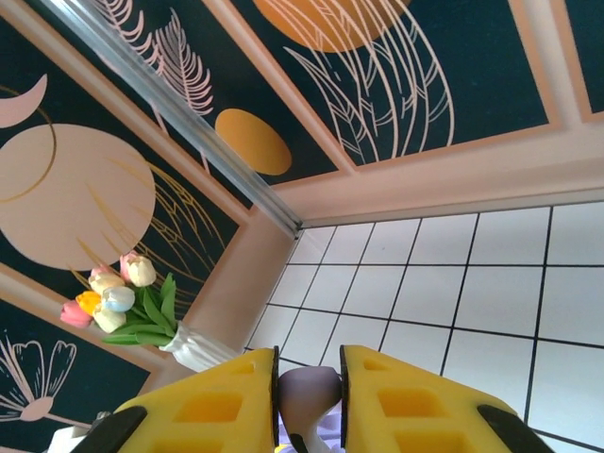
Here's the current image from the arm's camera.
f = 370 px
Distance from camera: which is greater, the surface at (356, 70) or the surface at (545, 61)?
The surface at (356, 70)
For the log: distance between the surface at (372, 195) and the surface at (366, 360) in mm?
Approximately 679 mm
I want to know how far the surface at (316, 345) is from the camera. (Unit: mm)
Approximately 633 mm
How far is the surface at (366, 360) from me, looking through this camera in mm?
Approximately 81 mm
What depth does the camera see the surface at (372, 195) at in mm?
Approximately 741 mm
